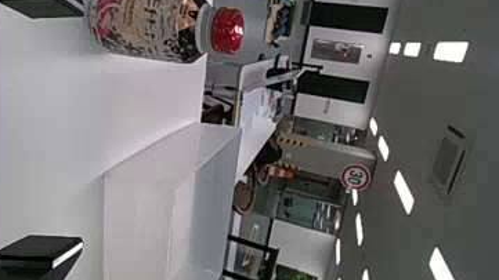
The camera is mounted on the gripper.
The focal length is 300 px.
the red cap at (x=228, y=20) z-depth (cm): 23.8
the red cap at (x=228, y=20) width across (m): 0.027
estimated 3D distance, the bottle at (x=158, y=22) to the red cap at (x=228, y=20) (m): 0.056
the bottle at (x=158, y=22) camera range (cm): 23.5
